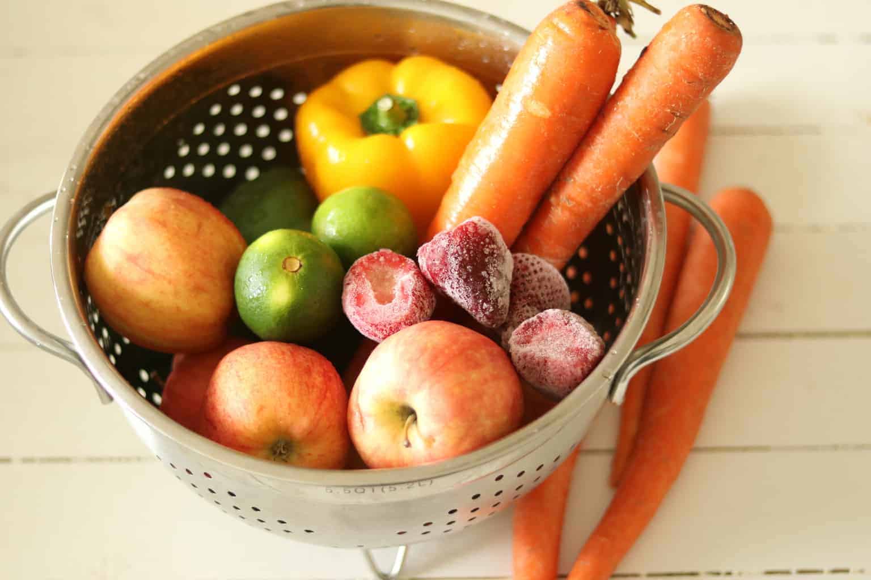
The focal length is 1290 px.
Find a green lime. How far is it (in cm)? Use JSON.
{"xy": [289, 286], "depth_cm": 49.7}
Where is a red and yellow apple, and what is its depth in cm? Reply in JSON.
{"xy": [433, 396], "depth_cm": 46.0}
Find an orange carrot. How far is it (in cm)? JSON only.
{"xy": [679, 227], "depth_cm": 63.4}
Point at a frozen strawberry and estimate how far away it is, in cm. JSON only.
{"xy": [471, 269], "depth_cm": 48.8}
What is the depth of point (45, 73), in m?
0.691
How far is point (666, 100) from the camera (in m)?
0.508
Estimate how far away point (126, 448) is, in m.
0.588
